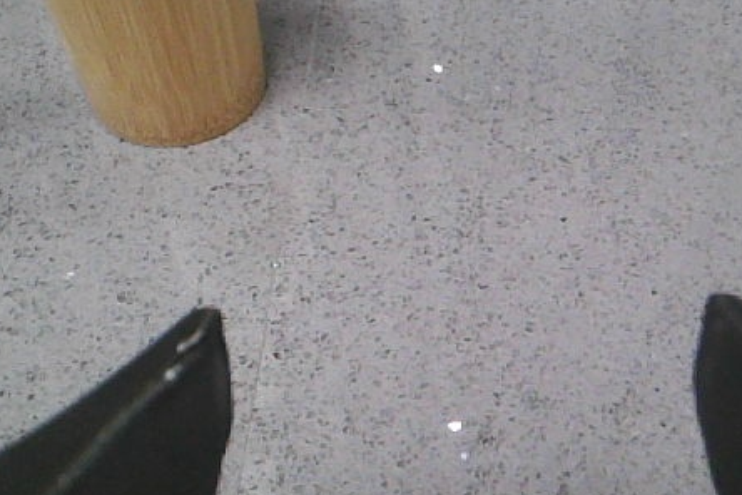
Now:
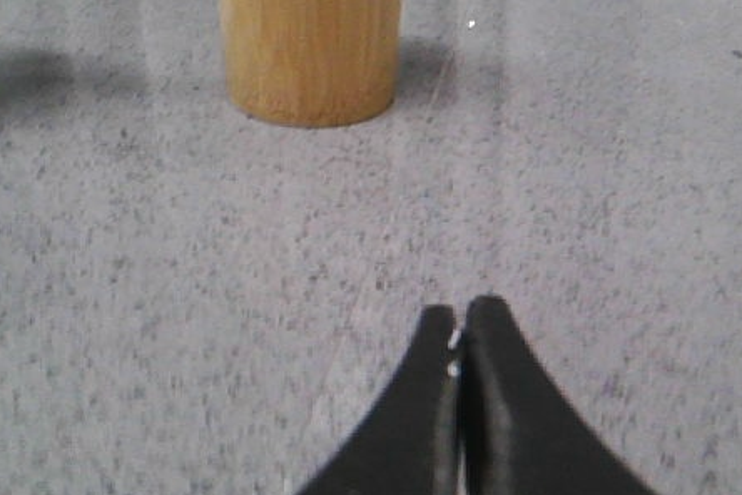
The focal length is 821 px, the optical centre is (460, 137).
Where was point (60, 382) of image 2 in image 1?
out of view
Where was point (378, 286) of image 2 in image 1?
[276, 354]
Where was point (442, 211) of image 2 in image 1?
[327, 241]
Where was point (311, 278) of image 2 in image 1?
hidden
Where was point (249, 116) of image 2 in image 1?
[122, 139]
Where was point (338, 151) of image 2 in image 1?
[219, 175]
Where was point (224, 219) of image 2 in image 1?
[120, 296]
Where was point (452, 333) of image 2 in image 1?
on the gripper
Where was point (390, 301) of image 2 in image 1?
[288, 371]
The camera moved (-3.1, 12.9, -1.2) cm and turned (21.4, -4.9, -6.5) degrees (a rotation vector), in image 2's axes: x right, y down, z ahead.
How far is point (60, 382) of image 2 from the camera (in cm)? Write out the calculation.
Match in image 1: out of view, so can't triangulate
Depth ≈ 22.4 cm
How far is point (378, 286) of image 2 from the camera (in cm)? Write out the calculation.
Match in image 1: (276, 354)
Lens distortion: small
Corrected for the turn = (276, 354) rotated by (-21.4, 4.9, 6.5) degrees = (275, 704)
Parallax in y = 704 − 286 = 418 px
Pixels from centre = 704 − 137 = 567 px
Depth = (focal length × move down − pixels from centre × move ahead) ÷ parallax = (821 × 12.9 − 567 × (-1.2)) ÷ 418 = (10590.9 − (-680.4)) ÷ 418 = 11271.3 ÷ 418 = 27.0 cm
